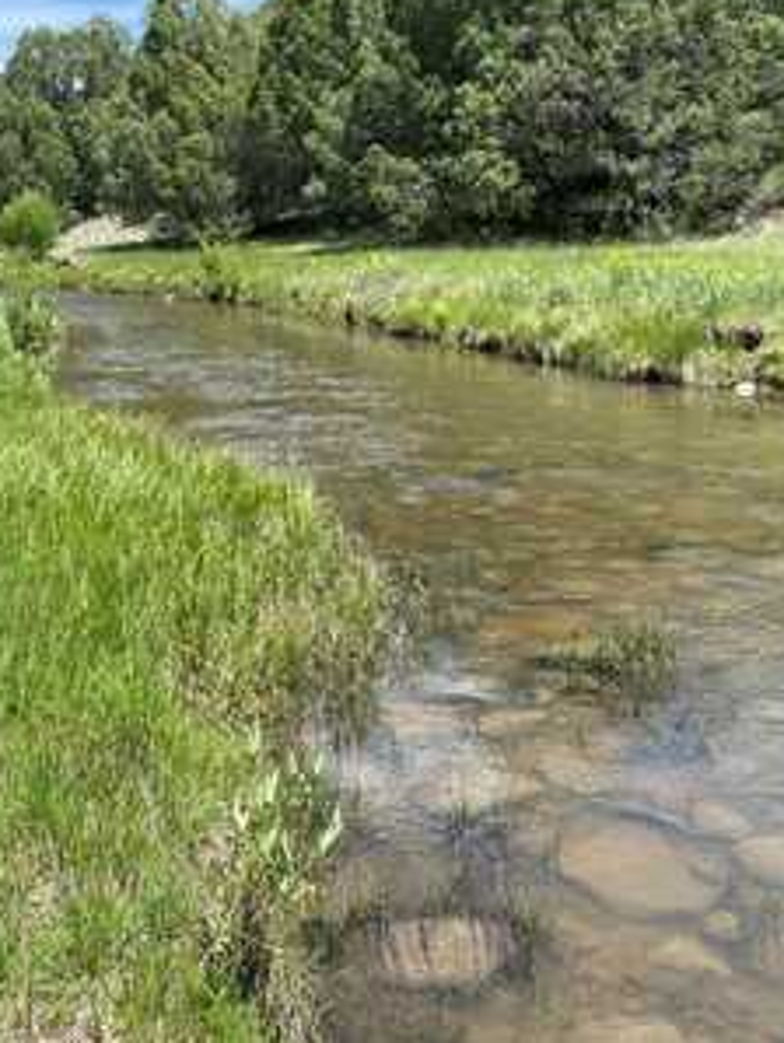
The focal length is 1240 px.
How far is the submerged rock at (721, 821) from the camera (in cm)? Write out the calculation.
Endpoints: (691, 810), (751, 831)
Real size ≈ 26.0 cm
Apparent size = √((751 − 691)² + (831 − 810)²) = 64 px
Distance from the camera = focal length × real size / apparent size = 1240 × 26.0 / 64 = 503.8 cm
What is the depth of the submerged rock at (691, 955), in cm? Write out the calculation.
Endpoints: (652, 954), (731, 967)
Real size ≈ 26.6 cm
Apparent size = √((731 − 652)² + (967 − 954)²) = 80 px
Distance from the camera = focal length × real size / apparent size = 1240 × 26.6 / 80 = 412.3 cm
